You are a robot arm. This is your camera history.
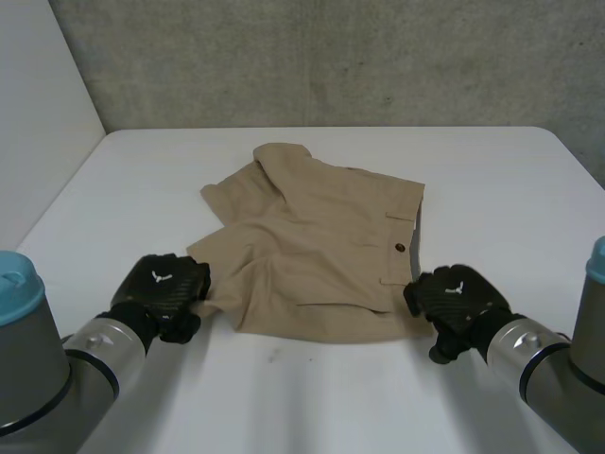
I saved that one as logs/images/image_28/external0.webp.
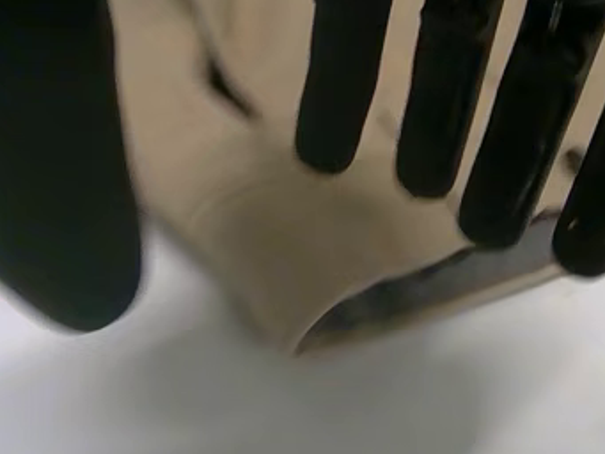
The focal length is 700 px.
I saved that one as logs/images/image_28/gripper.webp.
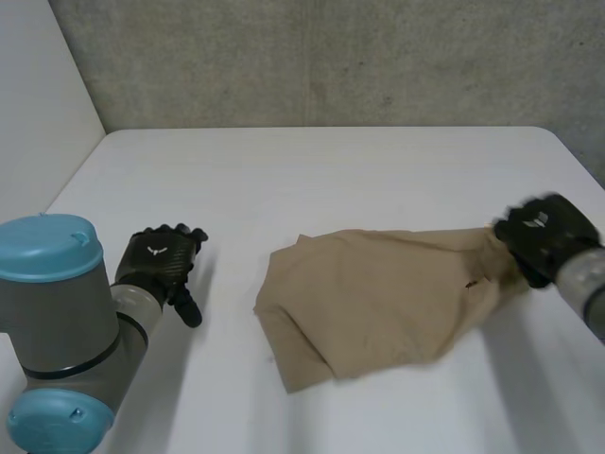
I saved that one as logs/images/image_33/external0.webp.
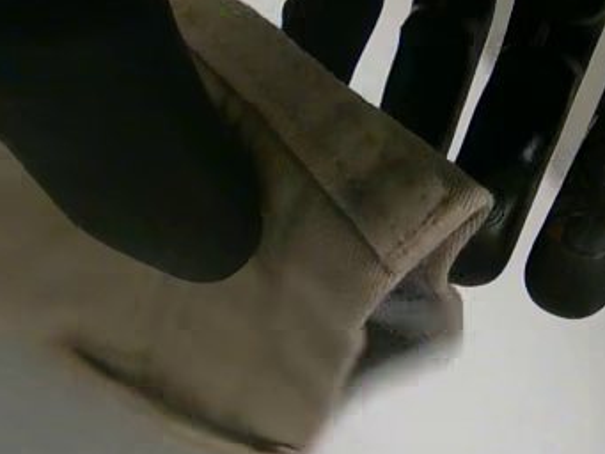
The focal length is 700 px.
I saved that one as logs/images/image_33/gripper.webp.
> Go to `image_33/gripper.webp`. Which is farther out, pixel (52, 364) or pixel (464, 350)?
Pixel (464, 350)
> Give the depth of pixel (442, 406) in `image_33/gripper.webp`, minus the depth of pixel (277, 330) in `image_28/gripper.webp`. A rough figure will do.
177 mm
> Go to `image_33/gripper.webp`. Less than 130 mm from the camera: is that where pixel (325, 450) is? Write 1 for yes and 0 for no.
0
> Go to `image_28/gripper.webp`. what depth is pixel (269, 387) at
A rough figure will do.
172 mm
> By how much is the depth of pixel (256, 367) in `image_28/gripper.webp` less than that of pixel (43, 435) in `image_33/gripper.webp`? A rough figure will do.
33 mm
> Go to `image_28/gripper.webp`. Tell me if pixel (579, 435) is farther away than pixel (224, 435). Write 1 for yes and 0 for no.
1
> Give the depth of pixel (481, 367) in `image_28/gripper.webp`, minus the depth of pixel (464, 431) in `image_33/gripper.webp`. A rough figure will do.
-164 mm
